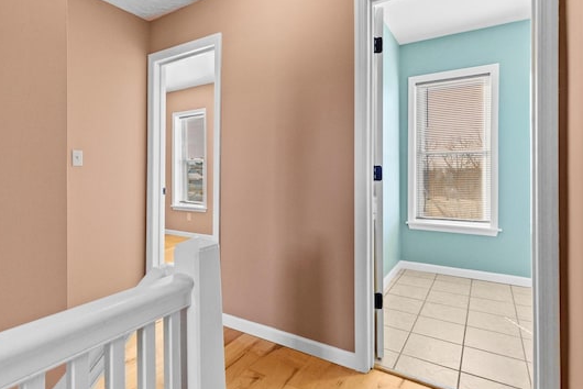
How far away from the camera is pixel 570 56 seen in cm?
135

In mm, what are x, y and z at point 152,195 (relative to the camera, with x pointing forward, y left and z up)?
(2837, 1259, -2)

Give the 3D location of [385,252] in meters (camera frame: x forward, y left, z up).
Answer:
(3.33, -0.92, -0.56)

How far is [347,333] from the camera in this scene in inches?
77.3

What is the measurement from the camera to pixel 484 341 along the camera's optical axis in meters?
2.31

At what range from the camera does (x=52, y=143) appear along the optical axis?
129cm

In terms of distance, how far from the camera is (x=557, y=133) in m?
1.45

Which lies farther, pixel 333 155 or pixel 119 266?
pixel 119 266

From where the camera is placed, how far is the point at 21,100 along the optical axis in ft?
3.88

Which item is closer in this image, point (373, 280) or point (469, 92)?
point (373, 280)

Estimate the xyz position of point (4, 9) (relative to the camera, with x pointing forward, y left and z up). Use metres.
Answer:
(1.11, 1.08, 0.70)

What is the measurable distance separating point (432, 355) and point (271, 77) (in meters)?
2.04

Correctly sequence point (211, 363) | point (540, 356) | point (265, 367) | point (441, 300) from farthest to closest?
point (441, 300) → point (265, 367) → point (540, 356) → point (211, 363)

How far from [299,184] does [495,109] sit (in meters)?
2.54

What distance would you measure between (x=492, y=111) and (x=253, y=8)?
2.67 meters

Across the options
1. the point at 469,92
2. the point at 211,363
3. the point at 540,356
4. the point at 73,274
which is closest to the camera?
the point at 211,363

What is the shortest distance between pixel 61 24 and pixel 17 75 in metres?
0.31

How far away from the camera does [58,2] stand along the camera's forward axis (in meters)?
1.28

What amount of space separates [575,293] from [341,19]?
1714mm

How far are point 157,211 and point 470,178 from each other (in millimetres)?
3237

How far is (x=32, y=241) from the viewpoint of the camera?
1.24 metres

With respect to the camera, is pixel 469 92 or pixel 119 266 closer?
pixel 119 266

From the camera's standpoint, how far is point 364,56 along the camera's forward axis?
1.83m
